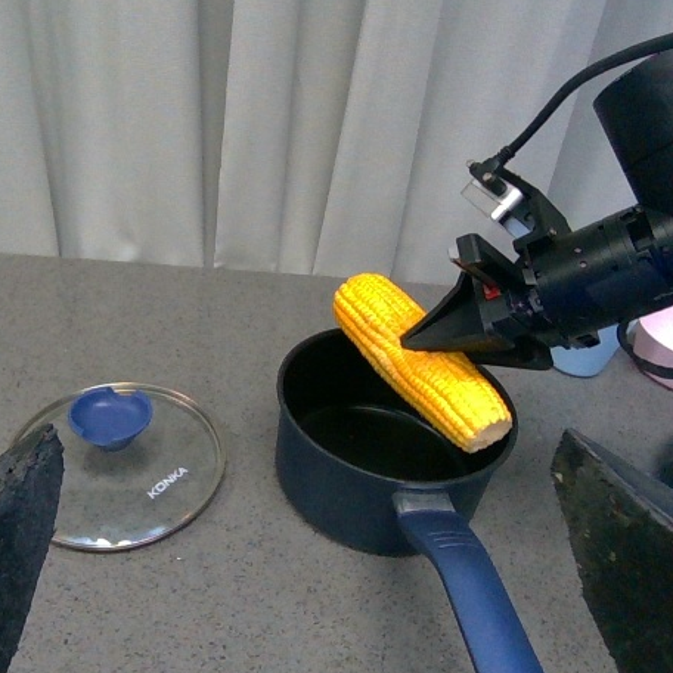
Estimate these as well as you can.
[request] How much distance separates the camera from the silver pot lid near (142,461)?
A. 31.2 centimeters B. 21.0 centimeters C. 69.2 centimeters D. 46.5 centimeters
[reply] D
